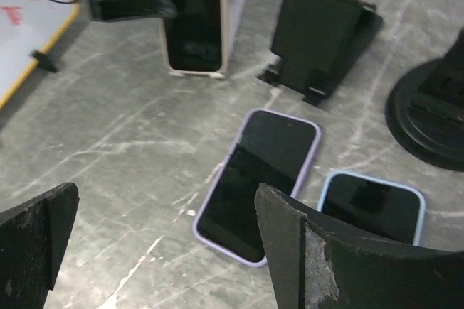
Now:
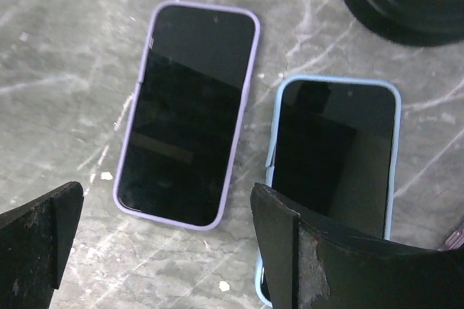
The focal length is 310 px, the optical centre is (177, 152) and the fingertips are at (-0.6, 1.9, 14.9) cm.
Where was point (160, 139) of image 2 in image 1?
[235, 195]
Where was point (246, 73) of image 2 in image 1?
[304, 163]
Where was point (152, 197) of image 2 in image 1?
[220, 233]
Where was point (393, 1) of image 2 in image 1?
[424, 134]
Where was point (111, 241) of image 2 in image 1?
[182, 259]
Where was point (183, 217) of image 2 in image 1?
[239, 252]
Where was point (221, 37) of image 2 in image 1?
[291, 136]
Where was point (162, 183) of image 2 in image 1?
[228, 225]
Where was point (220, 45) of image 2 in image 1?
[289, 141]
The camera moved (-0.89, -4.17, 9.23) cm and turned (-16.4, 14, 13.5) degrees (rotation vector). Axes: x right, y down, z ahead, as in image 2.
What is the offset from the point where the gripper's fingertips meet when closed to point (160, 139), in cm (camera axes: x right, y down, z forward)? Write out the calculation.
Same point in image 1: (235, 195)
Lens distortion: small
Corrected for the turn = (235, 195) rotated by (16.4, -14, -13.5) degrees = (157, 100)
Parallax in y = 100 - 139 = -39 px
Pixels from centre = 100 - 152 = -52 px
Depth = (focal length · move down - pixels from centre · move ahead) / parallax = (310 · (-4.17) - (-52) · 9.23) / (-39) = (-1292.7 - (-479.96)) / (-39) = -812.74 / (-39) = 20.8 cm
Right of the camera = (x - centre x) · depth / focal length = (160 - 177) · 20.8 / 310 = -1.1 cm
Down from the camera = (y - centre y) · depth / focal length = (139 - 152) · 20.8 / 310 = -0.9 cm
Offset = (right, down, depth) - fingertips = (-1.1, -0.9, 20.8) - (-0.6, 1.9, 14.9) = (-0.5, -2.8, 5.9) cm
Would closing now pinch that exact spot? no
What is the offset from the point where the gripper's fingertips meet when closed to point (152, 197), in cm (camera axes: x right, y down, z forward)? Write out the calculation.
Same point in image 1: (220, 233)
Lens distortion: small
Corrected for the turn = (220, 233) rotated by (16.4, -14, -13.5) degrees = (151, 140)
Parallax in y = 140 - 197 = -57 px
Pixels from centre = 140 - 152 = -12 px
Depth = (focal length · move down - pixels from centre · move ahead) / parallax = (310 · (-4.17) - (-12) · 9.23) / (-57) = (-1292.7 - (-110.76)) / (-57) = -1181.94 / (-57) = 20.7 cm
Right of the camera = (x - centre x) · depth / focal length = (152 - 177) · 20.7 / 310 = -1.7 cm
Down from the camera = (y - centre y) · depth / focal length = (197 - 152) · 20.7 / 310 = 3.0 cm
Offset = (right, down, depth) - fingertips = (-1.7, 3.0, 20.7) - (-0.6, 1.9, 14.9) = (-1.1, 1.1, 5.8) cm
Would closing now pinch that exact spot? no
